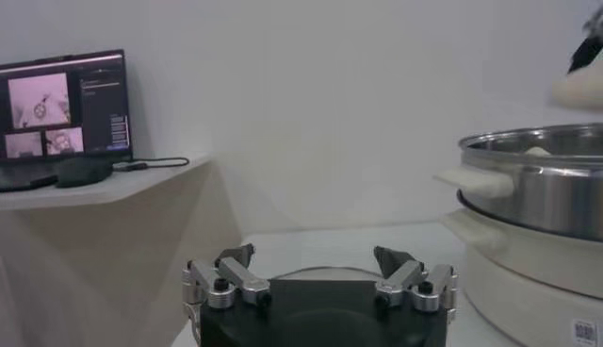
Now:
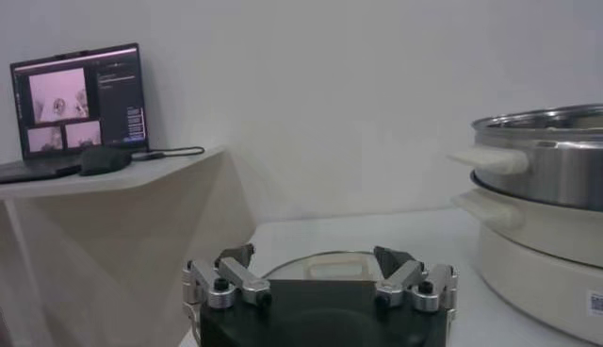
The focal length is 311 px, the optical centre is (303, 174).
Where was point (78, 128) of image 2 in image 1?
[59, 135]
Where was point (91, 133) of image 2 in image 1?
[73, 140]
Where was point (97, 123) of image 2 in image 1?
[79, 129]
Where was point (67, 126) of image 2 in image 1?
[47, 133]
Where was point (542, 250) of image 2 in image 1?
[526, 275]
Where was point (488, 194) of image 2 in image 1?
[474, 216]
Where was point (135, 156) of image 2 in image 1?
[116, 167]
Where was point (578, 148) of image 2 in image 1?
[561, 175]
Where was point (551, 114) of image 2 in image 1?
[536, 133]
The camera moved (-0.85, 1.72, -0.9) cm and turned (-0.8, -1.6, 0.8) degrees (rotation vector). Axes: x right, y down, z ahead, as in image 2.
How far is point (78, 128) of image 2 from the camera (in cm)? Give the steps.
Match in image 1: (59, 135)
Lens distortion: small
Without the rotation = (59, 135) rotated by (0.8, 1.6, -0.8) degrees = (72, 135)
Shift in y = 135 − 128 = 7 px, too small to triangulate
Estimated depth ≈ 75.5 cm
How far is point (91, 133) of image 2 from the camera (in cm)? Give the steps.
Match in image 1: (73, 140)
Lens distortion: small
Without the rotation = (73, 140) rotated by (0.8, 1.6, -0.8) degrees = (85, 139)
Shift in x = 85 − 91 = -6 px, too small to triangulate
Estimated depth ≈ 75.1 cm
